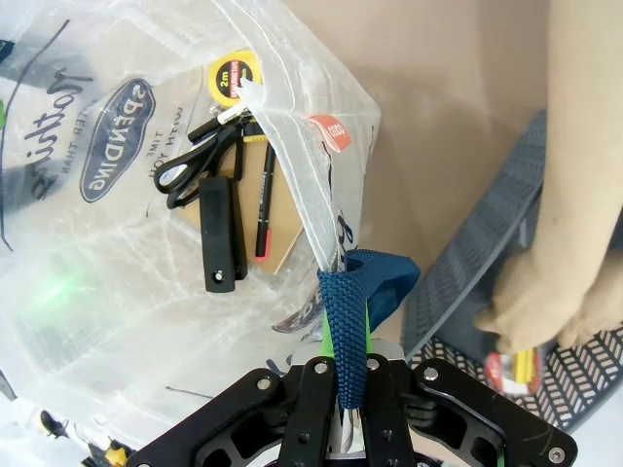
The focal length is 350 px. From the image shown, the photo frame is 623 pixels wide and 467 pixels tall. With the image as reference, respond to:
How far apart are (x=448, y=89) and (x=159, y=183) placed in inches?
12.34

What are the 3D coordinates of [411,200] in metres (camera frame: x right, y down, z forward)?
(0.104, -0.042, 0.363)

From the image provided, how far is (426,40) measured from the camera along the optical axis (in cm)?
30.7

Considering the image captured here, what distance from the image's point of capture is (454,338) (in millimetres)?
383

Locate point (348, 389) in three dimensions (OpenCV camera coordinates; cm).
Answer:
(1.1, 4.6, 10.3)

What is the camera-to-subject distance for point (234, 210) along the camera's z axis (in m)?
0.353

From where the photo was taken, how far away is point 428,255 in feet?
1.238

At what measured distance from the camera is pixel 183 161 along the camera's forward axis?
33.5cm

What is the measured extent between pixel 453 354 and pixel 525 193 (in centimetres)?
22.4

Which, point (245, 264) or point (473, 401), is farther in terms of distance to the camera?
point (245, 264)

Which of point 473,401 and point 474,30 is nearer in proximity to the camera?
point 473,401

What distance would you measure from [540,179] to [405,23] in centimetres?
20.9

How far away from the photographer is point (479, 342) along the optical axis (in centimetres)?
37.5

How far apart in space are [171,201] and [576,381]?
48.8cm

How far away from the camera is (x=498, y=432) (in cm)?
7.5

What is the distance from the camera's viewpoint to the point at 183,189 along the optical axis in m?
0.350

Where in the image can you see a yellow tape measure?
(233, 77)

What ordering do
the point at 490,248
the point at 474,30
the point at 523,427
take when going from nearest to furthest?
the point at 523,427 < the point at 490,248 < the point at 474,30
